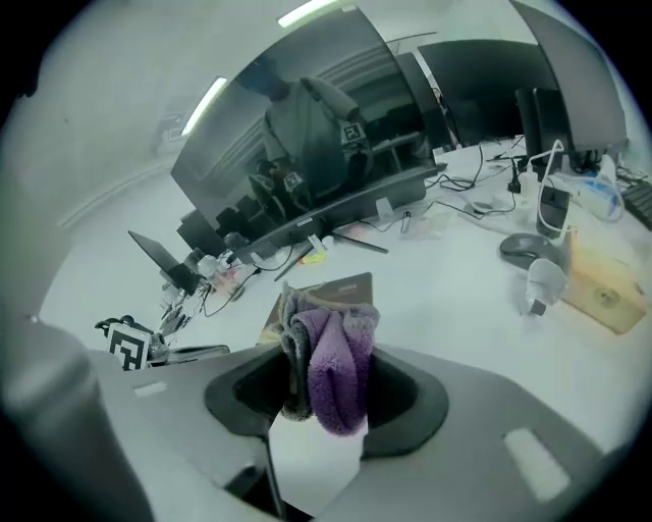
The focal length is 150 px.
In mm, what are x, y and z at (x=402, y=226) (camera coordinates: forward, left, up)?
(341, -185, 89)

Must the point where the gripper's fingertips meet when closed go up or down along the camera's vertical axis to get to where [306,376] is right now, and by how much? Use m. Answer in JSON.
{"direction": "down", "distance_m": 0.019}

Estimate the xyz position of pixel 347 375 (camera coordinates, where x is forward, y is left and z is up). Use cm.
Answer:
(7.2, -1.2, -6.0)

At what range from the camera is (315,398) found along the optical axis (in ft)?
0.23

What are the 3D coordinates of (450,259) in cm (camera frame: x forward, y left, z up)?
(20.9, -20.2, 0.7)

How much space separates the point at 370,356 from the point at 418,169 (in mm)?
330

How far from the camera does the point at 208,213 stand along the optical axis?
403mm

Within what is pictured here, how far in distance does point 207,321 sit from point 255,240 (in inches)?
15.60

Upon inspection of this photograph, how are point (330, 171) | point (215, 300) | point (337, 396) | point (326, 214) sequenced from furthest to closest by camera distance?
point (215, 300) > point (326, 214) > point (330, 171) > point (337, 396)

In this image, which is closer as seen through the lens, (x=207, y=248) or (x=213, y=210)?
(x=213, y=210)

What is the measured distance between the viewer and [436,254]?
23.2 cm

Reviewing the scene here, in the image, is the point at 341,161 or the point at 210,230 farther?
the point at 210,230

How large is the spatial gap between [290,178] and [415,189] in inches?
12.56

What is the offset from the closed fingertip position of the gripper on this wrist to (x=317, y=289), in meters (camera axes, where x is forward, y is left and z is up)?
(0.221, 0.011, -0.001)

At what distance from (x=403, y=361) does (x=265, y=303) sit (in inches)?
15.27

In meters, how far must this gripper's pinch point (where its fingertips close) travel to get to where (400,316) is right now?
0.14

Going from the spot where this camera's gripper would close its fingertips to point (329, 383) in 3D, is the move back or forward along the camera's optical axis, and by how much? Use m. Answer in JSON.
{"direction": "back", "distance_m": 0.034}

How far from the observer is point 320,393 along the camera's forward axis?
2.79 inches

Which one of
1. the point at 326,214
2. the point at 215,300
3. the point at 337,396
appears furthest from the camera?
the point at 215,300

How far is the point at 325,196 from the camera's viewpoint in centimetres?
32.4

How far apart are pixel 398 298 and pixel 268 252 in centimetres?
56.2

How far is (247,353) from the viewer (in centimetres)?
7.6

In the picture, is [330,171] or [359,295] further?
[330,171]

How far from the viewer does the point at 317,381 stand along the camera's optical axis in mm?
72

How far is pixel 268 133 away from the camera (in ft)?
0.80

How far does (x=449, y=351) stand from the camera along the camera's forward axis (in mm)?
127

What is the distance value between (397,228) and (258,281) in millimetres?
477
